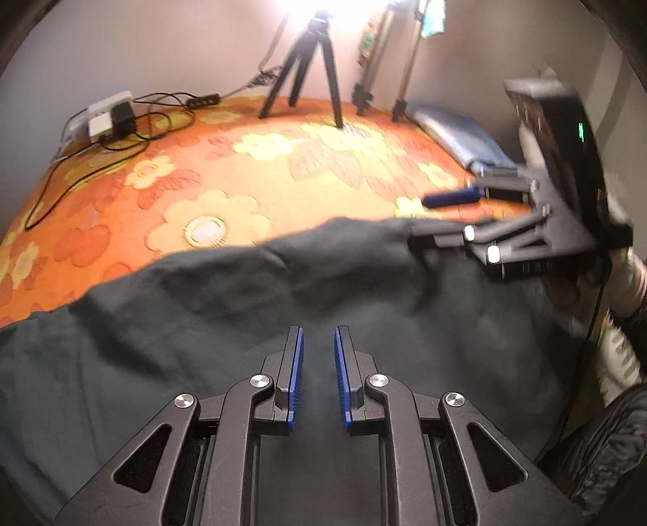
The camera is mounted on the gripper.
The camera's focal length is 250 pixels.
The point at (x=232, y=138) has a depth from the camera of 297mm.
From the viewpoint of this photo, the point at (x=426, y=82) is 462mm away.
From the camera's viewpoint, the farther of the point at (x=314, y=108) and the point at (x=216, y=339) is the point at (x=314, y=108).
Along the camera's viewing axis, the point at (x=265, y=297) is 146mm out.
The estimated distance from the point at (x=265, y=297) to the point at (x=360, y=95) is 475mm.
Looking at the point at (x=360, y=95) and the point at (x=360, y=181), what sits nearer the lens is the point at (x=360, y=181).
